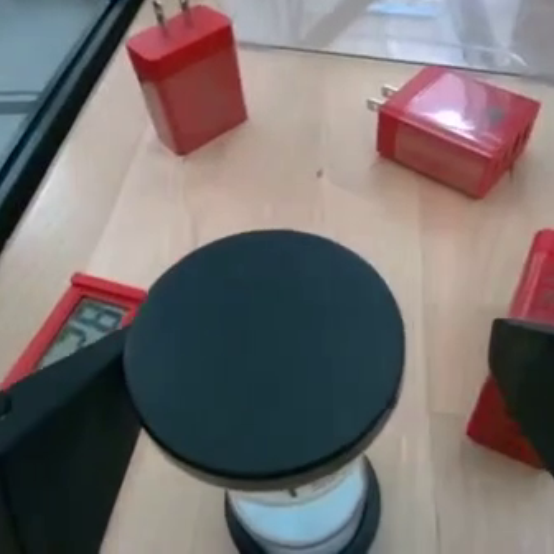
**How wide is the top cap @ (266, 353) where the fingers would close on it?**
Around 4.3 cm

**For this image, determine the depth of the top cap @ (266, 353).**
Around 8.3 cm

